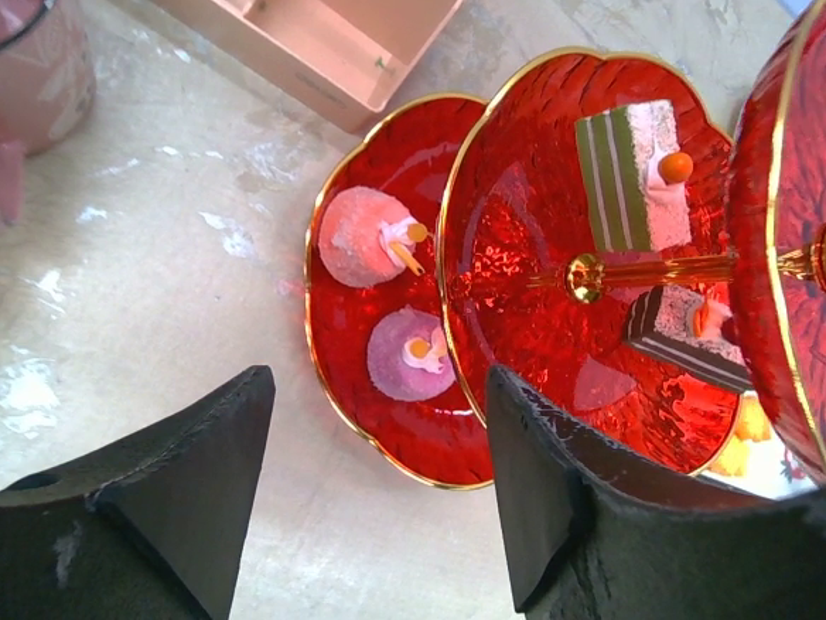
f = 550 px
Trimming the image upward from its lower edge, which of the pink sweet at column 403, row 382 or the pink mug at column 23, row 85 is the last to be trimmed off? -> the pink mug
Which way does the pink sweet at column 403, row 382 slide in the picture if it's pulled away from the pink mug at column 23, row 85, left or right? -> right
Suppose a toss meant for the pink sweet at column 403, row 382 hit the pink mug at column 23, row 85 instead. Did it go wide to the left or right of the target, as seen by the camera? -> left
